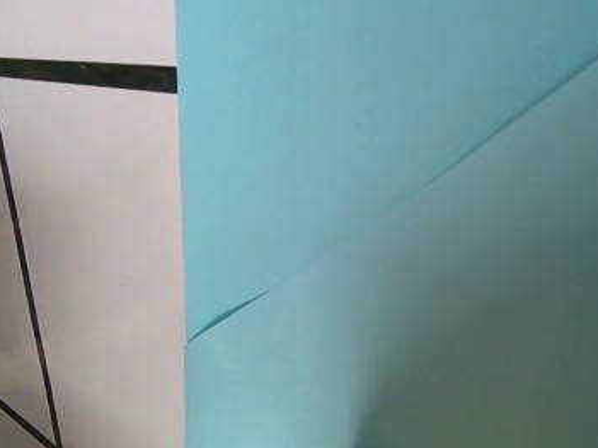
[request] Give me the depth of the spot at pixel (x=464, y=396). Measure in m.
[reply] 0.076 m.
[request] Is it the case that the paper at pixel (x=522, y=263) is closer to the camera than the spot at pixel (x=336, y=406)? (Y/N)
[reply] Y.
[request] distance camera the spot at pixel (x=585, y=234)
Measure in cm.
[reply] 6.1 cm.
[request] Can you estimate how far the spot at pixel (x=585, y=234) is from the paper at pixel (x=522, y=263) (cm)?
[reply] 0.8 cm.
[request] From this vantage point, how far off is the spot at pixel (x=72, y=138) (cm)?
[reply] 13.1 cm.
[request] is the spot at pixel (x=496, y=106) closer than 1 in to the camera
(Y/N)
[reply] N.
